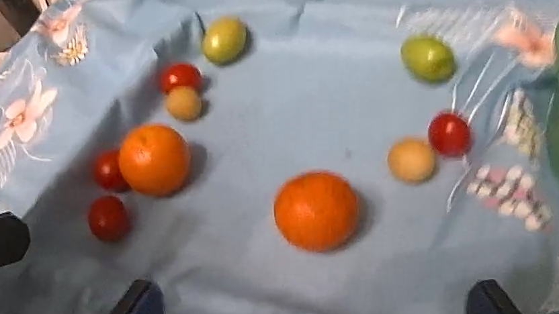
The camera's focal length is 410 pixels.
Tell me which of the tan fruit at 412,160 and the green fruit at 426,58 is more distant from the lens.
The green fruit lies farther out.
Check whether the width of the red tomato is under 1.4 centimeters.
nope
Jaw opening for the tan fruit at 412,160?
Something like 2.9 centimeters.
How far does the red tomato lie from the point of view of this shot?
I'd say 23.3 centimeters.
